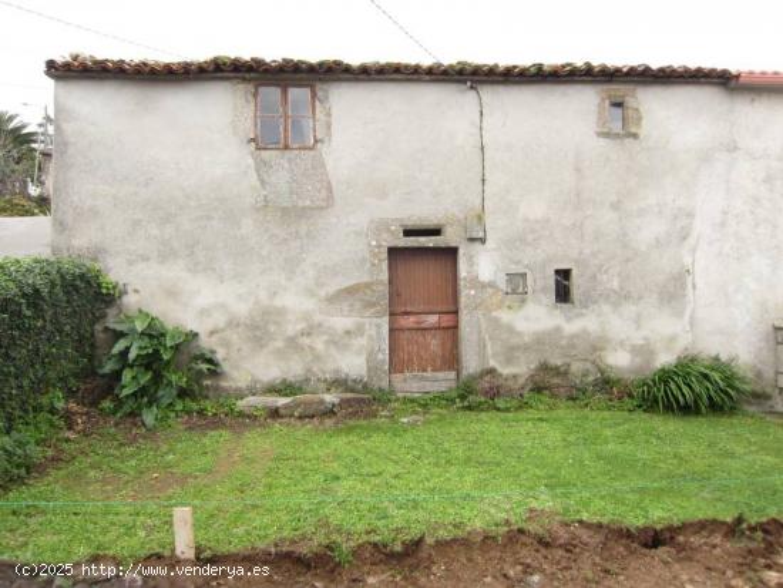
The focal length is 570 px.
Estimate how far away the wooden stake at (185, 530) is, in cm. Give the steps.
Edges: (181, 506), (185, 559)
Physical span ≈ 36.2 cm
Span in pixels = √((185 - 181)² + (559 - 506)²) = 53 px
Distance = focal length × physical span / span in pixels = 570 × 36.2 / 53 = 389.3 cm
